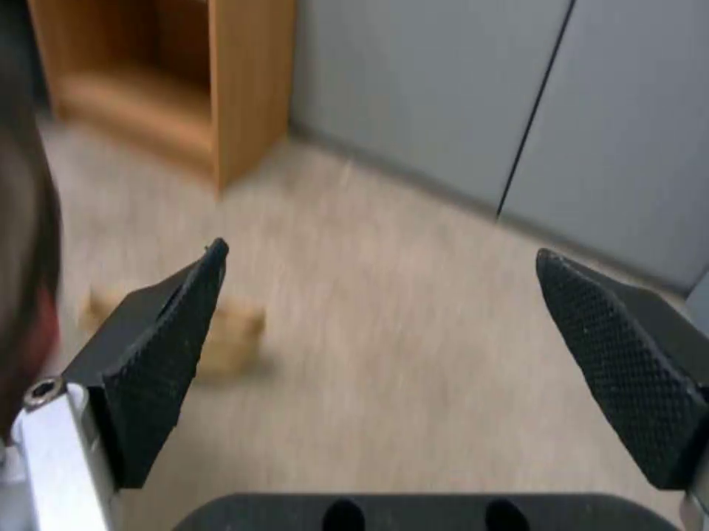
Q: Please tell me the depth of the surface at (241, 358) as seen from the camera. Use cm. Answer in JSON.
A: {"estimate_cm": 40.6}
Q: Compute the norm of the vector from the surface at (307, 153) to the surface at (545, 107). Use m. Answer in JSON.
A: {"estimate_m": 0.521}
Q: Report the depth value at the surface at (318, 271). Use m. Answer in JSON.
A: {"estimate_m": 0.586}
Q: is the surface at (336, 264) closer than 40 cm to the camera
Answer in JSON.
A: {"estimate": false}
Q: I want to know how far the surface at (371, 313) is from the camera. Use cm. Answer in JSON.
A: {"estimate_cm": 54.5}
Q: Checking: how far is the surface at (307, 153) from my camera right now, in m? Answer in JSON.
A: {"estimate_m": 0.868}
